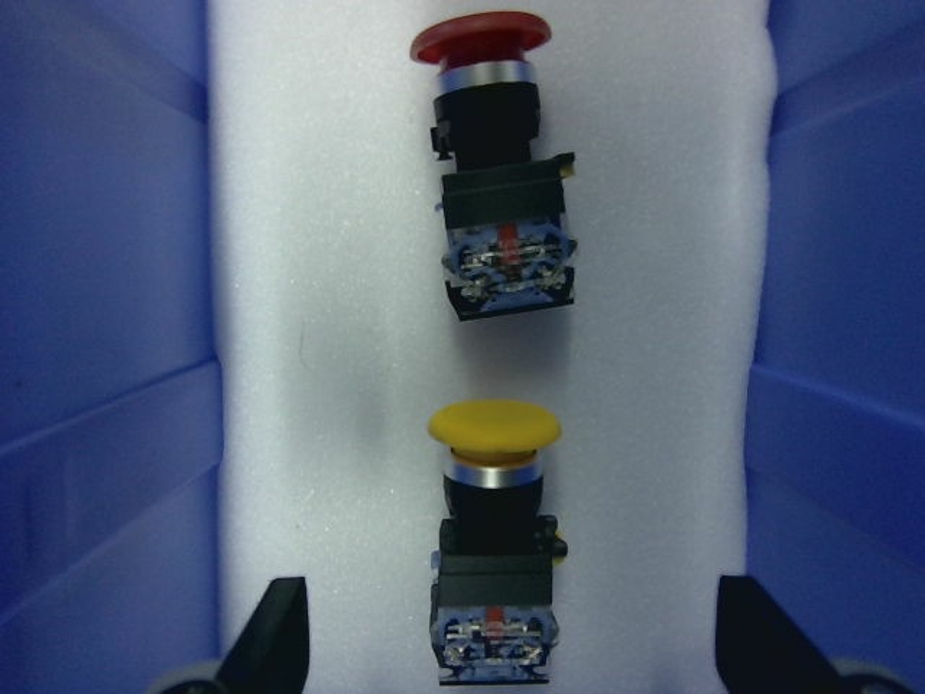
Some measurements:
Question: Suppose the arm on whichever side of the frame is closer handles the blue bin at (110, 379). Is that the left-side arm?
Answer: yes

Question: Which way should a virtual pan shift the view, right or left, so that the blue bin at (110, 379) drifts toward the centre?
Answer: left

